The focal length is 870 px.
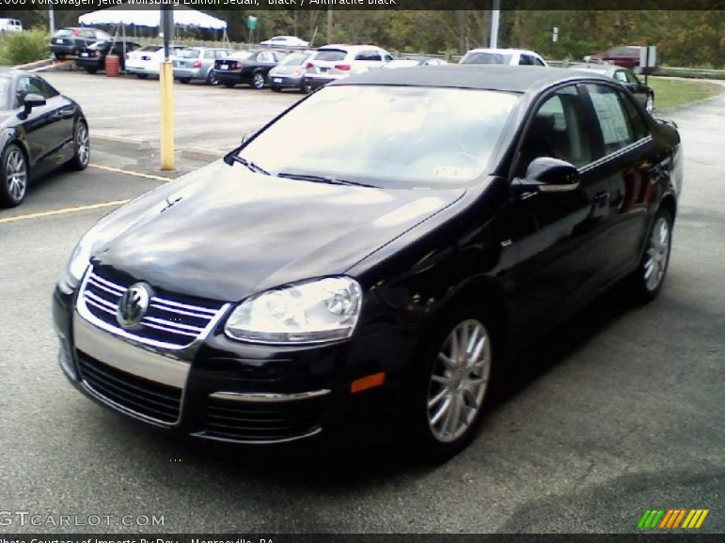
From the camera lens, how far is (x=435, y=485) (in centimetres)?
354

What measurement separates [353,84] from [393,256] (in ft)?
6.77

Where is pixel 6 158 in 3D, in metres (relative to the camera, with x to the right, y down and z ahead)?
(-3.65, -1.16, 8.86)

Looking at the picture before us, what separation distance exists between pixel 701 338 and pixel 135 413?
366 cm

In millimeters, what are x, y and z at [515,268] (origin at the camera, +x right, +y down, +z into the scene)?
(710, -15, 4023)

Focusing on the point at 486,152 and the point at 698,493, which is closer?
the point at 698,493

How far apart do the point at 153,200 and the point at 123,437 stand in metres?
1.17

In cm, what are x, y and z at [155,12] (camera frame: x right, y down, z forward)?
(-866, -1084, 3624)

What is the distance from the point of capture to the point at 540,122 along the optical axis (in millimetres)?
4497

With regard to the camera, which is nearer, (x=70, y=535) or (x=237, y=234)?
(x=70, y=535)

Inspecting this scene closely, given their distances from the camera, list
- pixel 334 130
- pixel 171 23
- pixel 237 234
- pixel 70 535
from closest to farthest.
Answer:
pixel 70 535
pixel 237 234
pixel 334 130
pixel 171 23

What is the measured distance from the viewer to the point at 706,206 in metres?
10.1

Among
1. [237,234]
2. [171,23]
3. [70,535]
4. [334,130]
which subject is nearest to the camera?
[70,535]

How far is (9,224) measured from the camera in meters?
8.29

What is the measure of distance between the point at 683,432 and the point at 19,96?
8.35 meters

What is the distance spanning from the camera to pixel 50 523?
3166 mm

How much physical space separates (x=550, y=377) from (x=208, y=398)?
2.28 m

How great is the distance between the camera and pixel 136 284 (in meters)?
3.39

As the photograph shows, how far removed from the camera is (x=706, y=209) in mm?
9957

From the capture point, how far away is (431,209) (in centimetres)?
380

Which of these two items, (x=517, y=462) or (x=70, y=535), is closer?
(x=70, y=535)

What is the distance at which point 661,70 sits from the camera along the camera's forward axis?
170 feet

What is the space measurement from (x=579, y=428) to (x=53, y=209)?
6.69m
